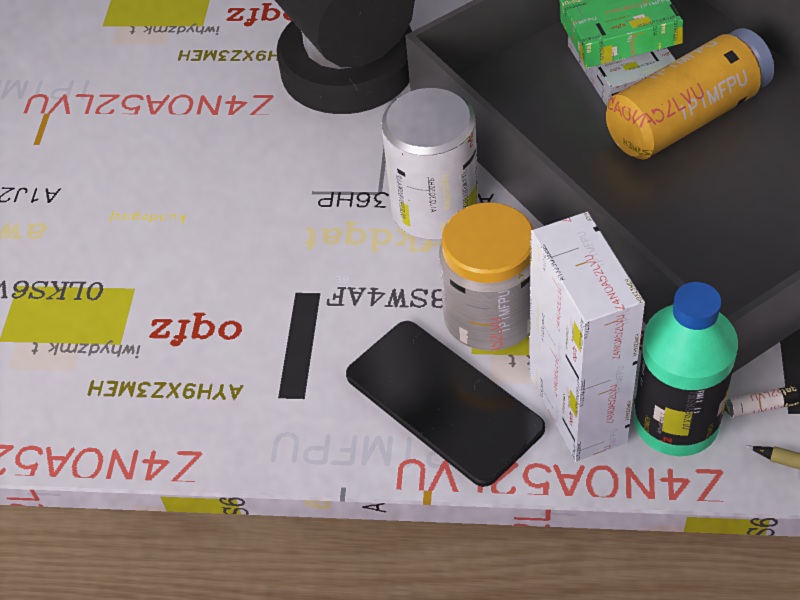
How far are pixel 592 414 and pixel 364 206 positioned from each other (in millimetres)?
313

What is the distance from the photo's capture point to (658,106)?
1.09m

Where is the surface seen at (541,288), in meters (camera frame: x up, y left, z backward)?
(0.008, -0.097, -0.897)

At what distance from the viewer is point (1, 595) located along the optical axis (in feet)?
5.82

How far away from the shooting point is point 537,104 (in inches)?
46.67

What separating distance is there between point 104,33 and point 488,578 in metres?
0.87

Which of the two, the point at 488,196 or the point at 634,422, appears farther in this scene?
the point at 488,196

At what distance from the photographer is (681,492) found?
3.085 ft

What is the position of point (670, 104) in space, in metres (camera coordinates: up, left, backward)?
(0.163, -0.226, -1.097)

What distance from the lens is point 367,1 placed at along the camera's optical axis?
111.7cm

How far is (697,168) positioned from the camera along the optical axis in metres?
1.12

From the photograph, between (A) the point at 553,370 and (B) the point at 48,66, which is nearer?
(A) the point at 553,370

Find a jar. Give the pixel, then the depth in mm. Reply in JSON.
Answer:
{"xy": [486, 276], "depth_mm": 952}

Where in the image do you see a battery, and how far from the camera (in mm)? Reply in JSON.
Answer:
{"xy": [762, 401], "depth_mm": 966}

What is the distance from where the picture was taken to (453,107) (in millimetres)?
1039

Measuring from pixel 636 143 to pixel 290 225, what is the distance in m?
0.30

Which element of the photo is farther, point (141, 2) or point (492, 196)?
point (141, 2)

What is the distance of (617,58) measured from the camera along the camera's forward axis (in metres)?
1.16

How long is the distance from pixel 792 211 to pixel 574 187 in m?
0.20
